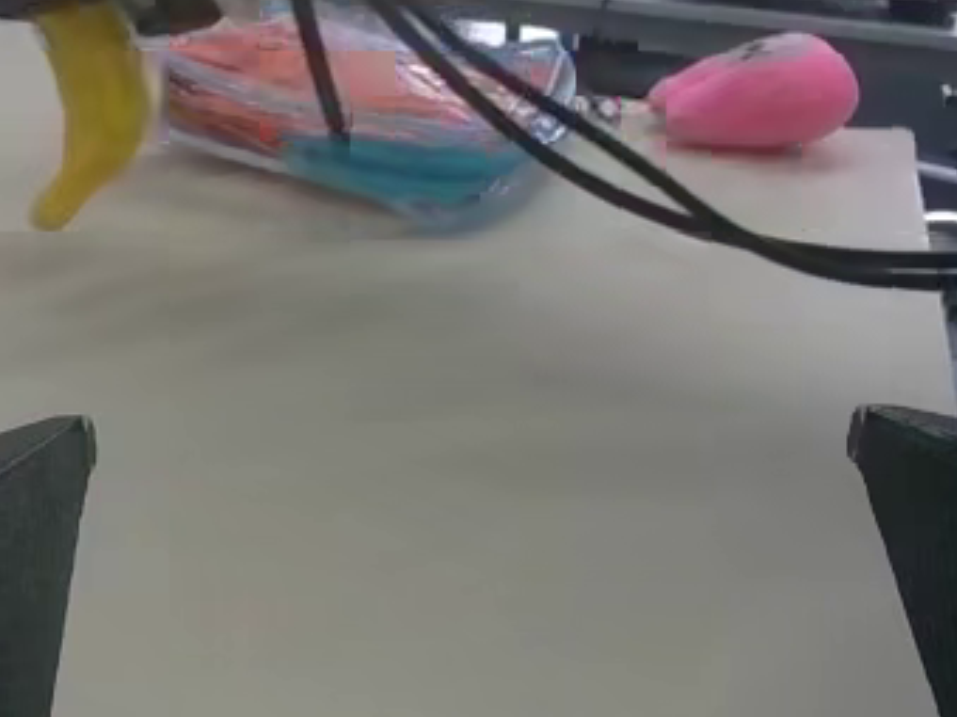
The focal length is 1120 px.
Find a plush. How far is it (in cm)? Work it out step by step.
Pixel: (766, 97)
Edges: (668, 134), (848, 68)
Apparent size = √((848 - 668)² + (134 - 68)²) = 192 px
Physical size ≈ 9.3 cm
Distance = focal length · physical size / apparent size = 1120 · 9.3 / 192 = 54.2 cm
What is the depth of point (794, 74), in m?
0.555
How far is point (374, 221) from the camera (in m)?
0.493
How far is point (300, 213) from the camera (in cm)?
49.9
